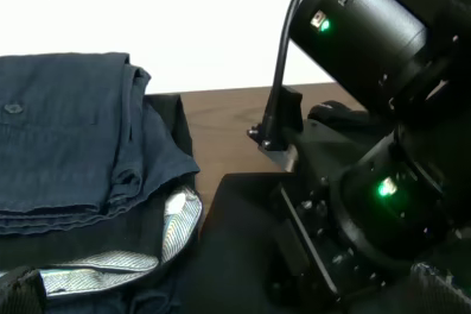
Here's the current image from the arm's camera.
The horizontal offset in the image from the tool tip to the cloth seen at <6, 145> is seventeen centimetres left.
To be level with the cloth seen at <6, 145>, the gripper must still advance nineteen centimetres.
